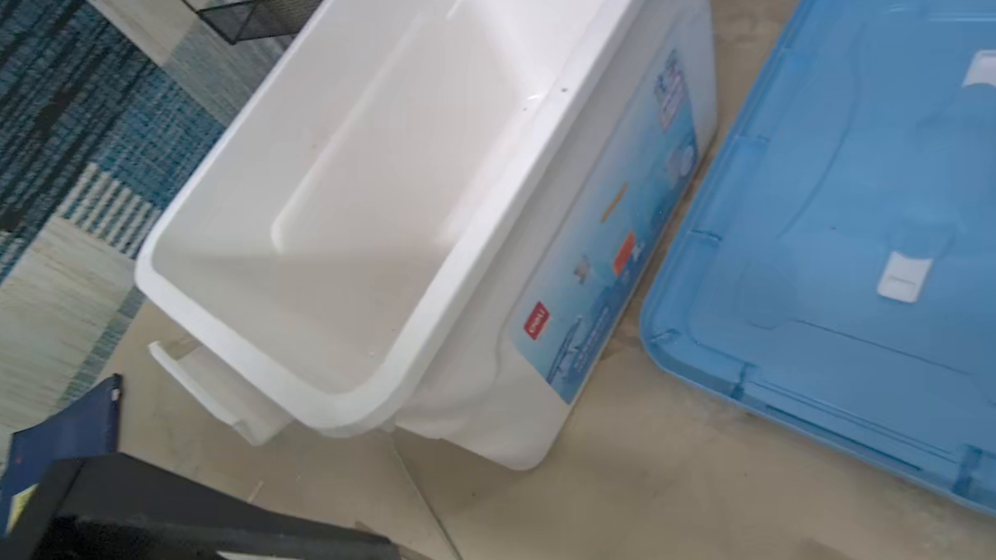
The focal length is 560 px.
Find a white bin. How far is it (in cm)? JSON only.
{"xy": [404, 241], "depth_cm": 43.8}
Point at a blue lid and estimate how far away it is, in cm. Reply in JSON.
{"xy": [975, 272], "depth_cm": 28.3}
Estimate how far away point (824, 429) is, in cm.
28.3
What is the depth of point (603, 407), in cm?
34.7
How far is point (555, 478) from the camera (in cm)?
34.1
